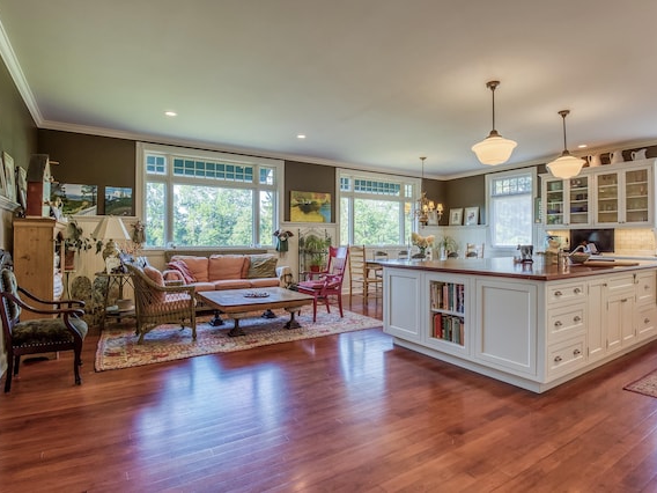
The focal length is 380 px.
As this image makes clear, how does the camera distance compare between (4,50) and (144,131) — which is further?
(144,131)

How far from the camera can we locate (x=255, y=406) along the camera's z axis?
2713mm

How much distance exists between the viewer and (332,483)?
6.04 ft

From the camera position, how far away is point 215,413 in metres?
2.61

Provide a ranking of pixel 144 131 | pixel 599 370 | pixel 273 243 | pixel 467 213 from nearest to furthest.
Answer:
1. pixel 599 370
2. pixel 144 131
3. pixel 273 243
4. pixel 467 213

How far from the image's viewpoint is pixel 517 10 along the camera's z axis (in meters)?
2.79

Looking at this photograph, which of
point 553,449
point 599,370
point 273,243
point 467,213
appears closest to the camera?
point 553,449

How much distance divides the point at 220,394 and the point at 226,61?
2.99 metres

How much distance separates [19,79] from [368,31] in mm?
3670

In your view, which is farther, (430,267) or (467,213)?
(467,213)

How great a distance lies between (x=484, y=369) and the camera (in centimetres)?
331

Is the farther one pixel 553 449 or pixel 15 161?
pixel 15 161

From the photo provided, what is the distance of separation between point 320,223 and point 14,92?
518 cm

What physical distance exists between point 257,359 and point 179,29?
299cm

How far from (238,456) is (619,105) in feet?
18.7

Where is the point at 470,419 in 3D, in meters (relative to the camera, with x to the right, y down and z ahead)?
(0.93, 1.14, 2.50)

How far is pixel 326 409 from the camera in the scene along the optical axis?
2665 mm

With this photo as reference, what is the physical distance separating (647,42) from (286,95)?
3450mm

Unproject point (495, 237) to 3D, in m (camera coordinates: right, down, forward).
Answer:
(3.88, -0.20, 8.82)

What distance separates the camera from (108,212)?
6092mm

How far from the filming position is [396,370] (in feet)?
11.2

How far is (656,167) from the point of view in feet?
20.2

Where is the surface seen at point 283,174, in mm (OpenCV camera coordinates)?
(-887, -1444, 7658)
